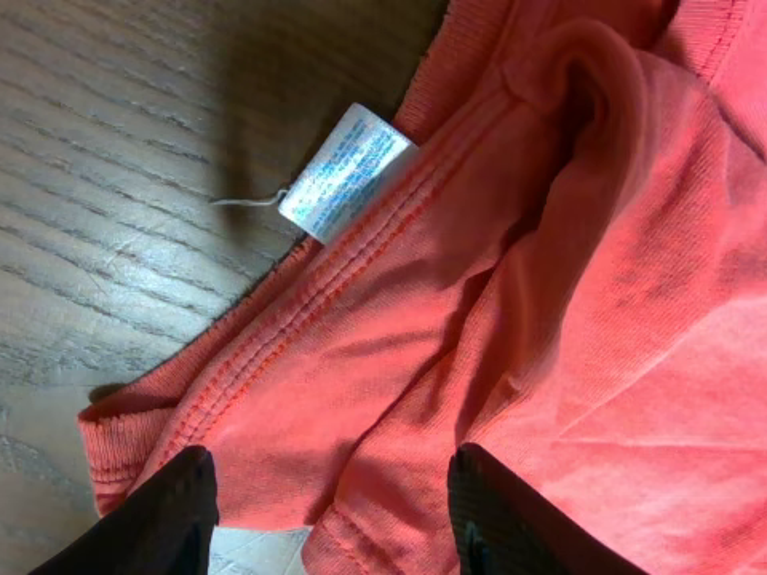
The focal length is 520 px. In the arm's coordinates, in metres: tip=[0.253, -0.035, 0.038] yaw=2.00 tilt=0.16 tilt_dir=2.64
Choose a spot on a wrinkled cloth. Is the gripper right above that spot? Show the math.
Wrinkled cloth: pixel (564, 310)
Where the gripper would land: (308, 356)
Error right in the picture ≈ 0.060 m
Error up in the picture ≈ 0.018 m
Picture right, in the arm's axes = (cos(yaw), sin(yaw)) = (cos(2.00), sin(2.00)) = (-0.416, 0.909)
Picture up, in the arm's axes = (-sin(yaw), cos(yaw)) = (-0.909, -0.416)
Move = error right · picture right + error up · picture up = 0.060 · (-0.416, 0.909) + 0.018 · (-0.909, -0.416) = (-0.041, 0.047) m
Target = tip + move = (0.253, -0.035) + (-0.041, 0.047) = (0.212, 0.012) m
Distance to move = √((-0.041)² + 0.047²) = 0.062 m
Lined up (within 0.02 m)? 0.062 ≥ 0.02, so no
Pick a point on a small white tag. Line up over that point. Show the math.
Small white tag: pixel (358, 158)
Where the gripper would land: (308, 356)
Error right in the picture ≈ 0.012 m
Error up in the picture ≈ 0.051 m
Picture right, in the arm's axes = (cos(yaw), sin(yaw)) = (cos(2.00), sin(2.00)) = (-0.416, 0.909)
Picture up, in the arm's axes = (-sin(yaw), cos(yaw)) = (-0.909, -0.416)
Move = error right · picture right + error up · picture up = 0.012 · (-0.416, 0.909) + 0.051 · (-0.909, -0.416) = (-0.051, -0.010) m
Target = tip + move = (0.253, -0.035) + (-0.051, -0.010) = (0.202, -0.045) m
Distance to move = √((-0.051)² + (-0.010)²) = 0.052 m
Already lined up (within 0.02 m)? 0.052 ≥ 0.02, so no
